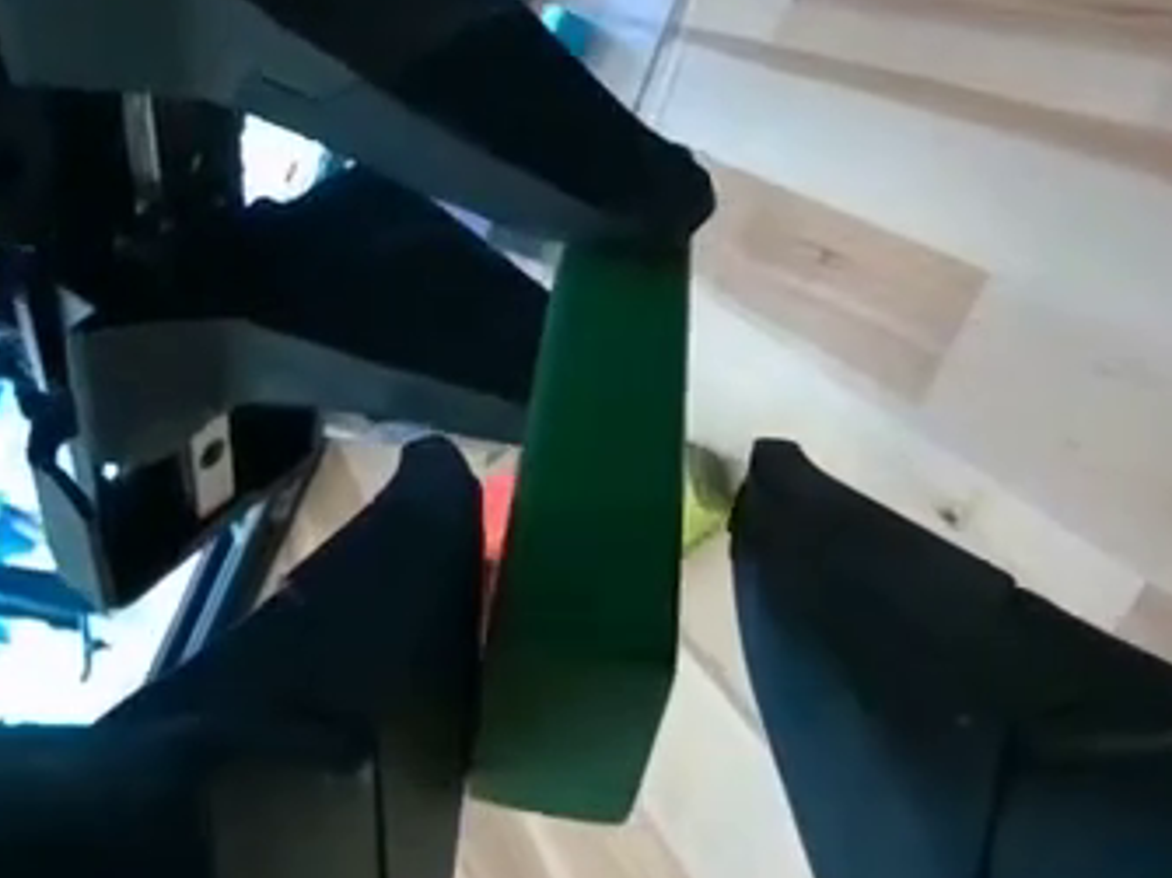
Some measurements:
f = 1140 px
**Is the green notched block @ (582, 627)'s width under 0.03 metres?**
yes

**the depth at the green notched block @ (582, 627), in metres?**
0.087 metres

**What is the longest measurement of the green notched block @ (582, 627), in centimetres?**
5.2 centimetres

